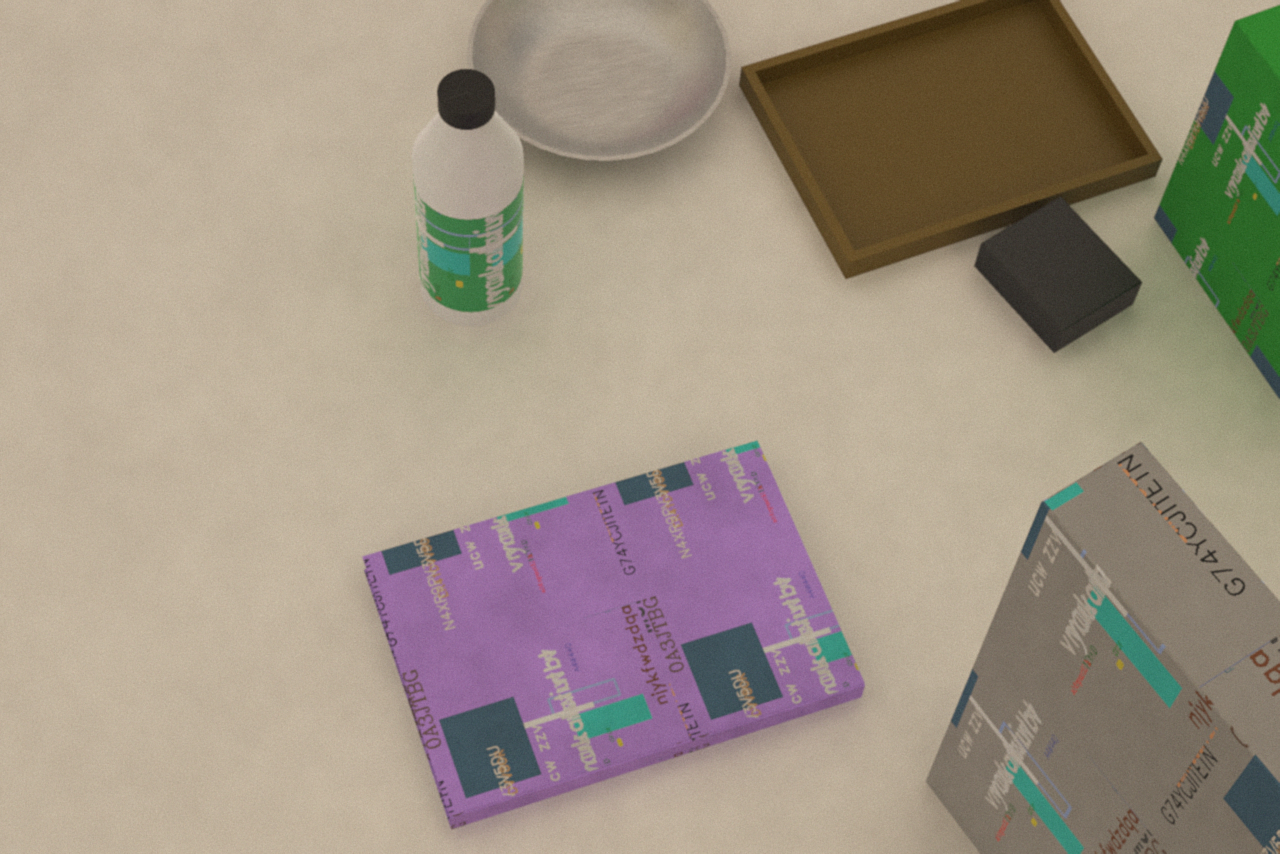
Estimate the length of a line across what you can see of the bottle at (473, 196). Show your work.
Real span ~ 5.8 cm
Edges: (415, 199), (522, 195)
Span in pixels = sqrt((522 - 415)**2 + (199 - 195)**2) = 107 px
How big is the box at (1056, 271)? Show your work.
Real span ~ 7.8 cm
Edges: (1013, 225), (1102, 322)
Span in pixels = sqrt((1102 - 1013)**2 + (322 - 225)**2) = 132 px
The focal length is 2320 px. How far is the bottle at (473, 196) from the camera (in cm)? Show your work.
Distance = focal length * real span / span in pixels = 2320 * 5.8 / 107 = 125.8 cm
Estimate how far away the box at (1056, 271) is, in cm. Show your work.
Distance = focal length * real span / span in pixels = 2320 * 7.8 / 132 = 137.1 cm
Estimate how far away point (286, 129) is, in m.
1.403
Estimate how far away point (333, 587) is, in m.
1.250
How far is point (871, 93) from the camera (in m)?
1.434
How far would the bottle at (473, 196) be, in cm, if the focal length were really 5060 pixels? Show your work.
Distance = focal length * real span / span in pixels = 5060 * 5.8 / 107 = 274.3 cm
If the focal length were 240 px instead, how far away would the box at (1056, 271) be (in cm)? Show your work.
Distance = focal length * real span / span in pixels = 240 * 7.8 / 132 = 14.2 cm
